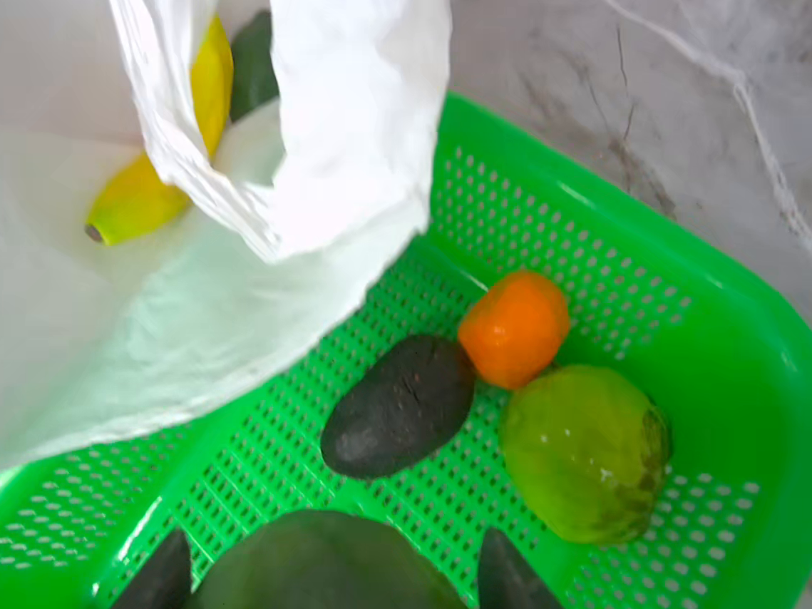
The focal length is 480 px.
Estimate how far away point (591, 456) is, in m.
0.207
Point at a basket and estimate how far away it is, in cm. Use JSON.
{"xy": [681, 602], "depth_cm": 18.6}
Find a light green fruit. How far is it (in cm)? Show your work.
Location: (585, 433)
Opposite edges: (521, 494), (661, 415)
Size in pixels = sqrt((661 - 521)^2 + (494 - 415)^2) = 161 px
Actual size ≈ 7.0 cm
Depth = focal length * actual size / size in pixels = 480 * 7.0 / 161 = 20.9 cm
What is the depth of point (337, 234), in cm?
13.5
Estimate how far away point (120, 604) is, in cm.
7.4
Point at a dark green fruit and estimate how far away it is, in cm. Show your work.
Location: (405, 408)
Opposite edges: (336, 471), (465, 352)
Size in pixels = sqrt((465 - 336)^2 + (471 - 352)^2) = 176 px
Actual size ≈ 8.9 cm
Depth = focal length * actual size / size in pixels = 480 * 8.9 / 176 = 24.3 cm
